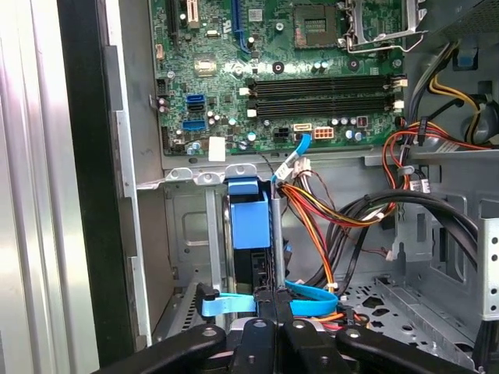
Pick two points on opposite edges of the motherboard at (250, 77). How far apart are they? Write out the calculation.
Physical span ≈ 24.5 cm
Edges: (155, 77), (403, 77)
Span in pixels = 403 − 155 = 248 px
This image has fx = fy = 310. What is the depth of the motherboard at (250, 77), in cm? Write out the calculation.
Distance from the camera = focal length × physical span / span in pixels = 310 × 24.5 / 248 = 30.6 cm
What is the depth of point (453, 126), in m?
0.33
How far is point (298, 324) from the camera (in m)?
0.12
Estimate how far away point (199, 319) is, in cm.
25.3
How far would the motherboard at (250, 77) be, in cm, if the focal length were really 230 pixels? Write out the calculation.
Distance from the camera = focal length × physical span / span in pixels = 230 × 24.5 / 248 = 22.7 cm
